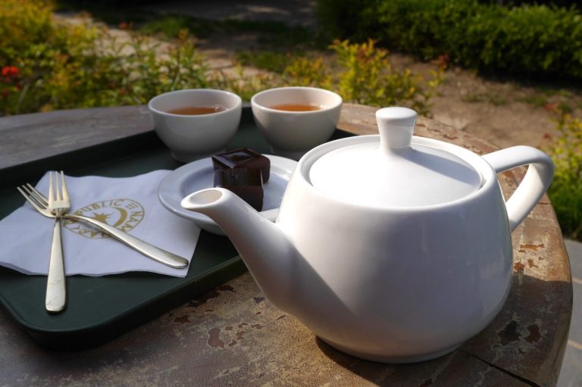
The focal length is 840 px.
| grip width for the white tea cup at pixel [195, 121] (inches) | 3 |
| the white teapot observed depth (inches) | 18 |
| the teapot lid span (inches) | 4 |
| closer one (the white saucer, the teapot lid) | teapot lid |
